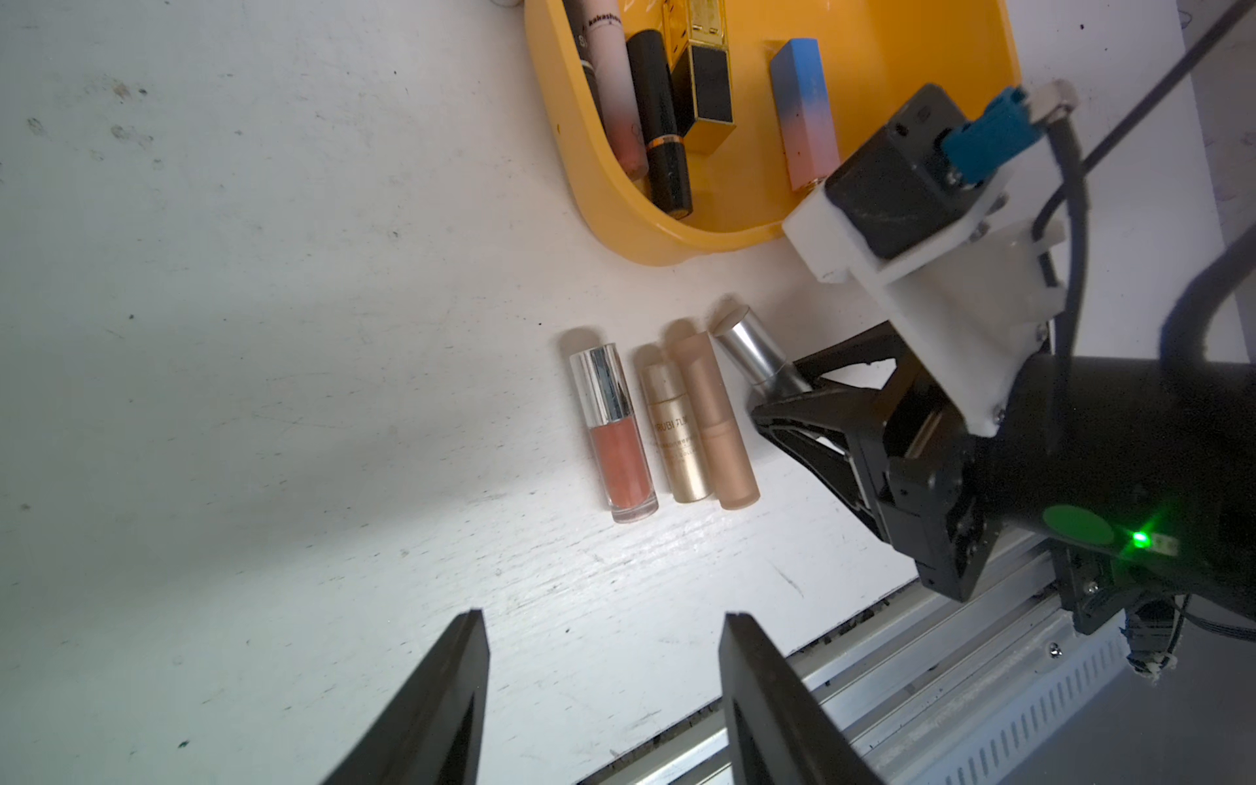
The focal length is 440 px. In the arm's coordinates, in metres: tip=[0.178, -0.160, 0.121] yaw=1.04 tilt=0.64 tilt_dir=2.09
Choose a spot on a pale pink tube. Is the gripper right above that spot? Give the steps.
Pale pink tube: pixel (604, 25)
Going straight down, the gripper lands at: (535, 524)
Offset right in the image ≈ 0.024 m
Offset up in the image ≈ 0.211 m
Image right, in the arm's axes = (cos(yaw), sin(yaw)) = (cos(1.04), sin(1.04)) = (0.506, 0.862)
Image up, in the arm's axes = (-sin(yaw), cos(yaw)) = (-0.862, 0.506)
Move = offset right × image right + offset up × image up = 0.024 × (0.506, 0.862) + 0.211 × (-0.862, 0.506) = (-0.170, 0.127) m
Goal = tip + move = (0.178, -0.160) + (-0.170, 0.127) = (0.008, -0.033) m
Distance to move = √((-0.170)² + 0.127²) = 0.212 m
Lined up (within 0.02 m)? 0.212 ≥ 0.02, so no
